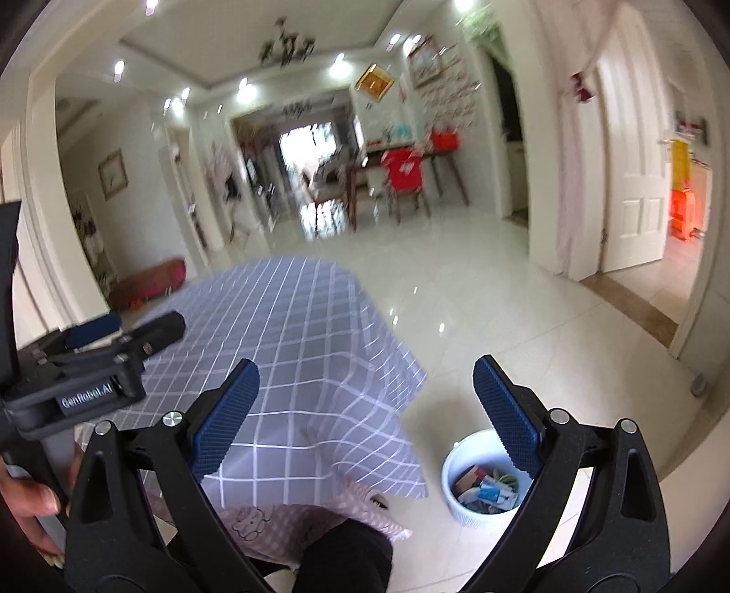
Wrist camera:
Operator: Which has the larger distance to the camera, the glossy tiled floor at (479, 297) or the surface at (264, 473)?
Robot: The glossy tiled floor at (479, 297)
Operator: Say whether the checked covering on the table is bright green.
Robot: No, it's greyish blue.
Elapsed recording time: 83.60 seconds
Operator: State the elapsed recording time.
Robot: The elapsed recording time is 83.60 seconds.
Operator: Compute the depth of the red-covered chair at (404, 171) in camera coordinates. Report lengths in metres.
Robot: 2.66 m
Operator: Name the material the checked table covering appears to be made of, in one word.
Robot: Fabric
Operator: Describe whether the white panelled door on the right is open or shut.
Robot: The white door is open.
